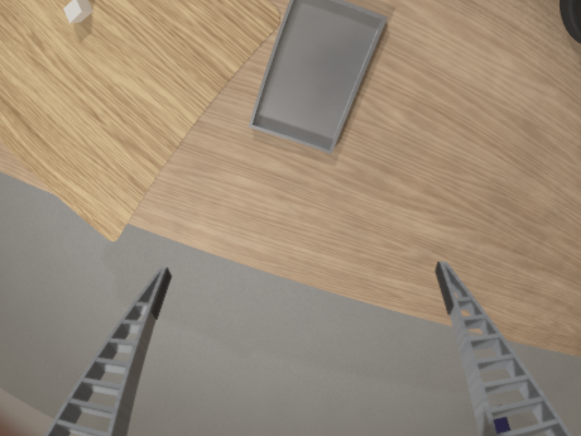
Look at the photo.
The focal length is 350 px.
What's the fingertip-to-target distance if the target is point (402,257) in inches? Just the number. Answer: 13.7
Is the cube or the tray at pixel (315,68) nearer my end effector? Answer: tray
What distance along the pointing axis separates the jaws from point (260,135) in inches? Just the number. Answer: 10.5
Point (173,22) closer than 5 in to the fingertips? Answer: No.
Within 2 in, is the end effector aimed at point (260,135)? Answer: No.
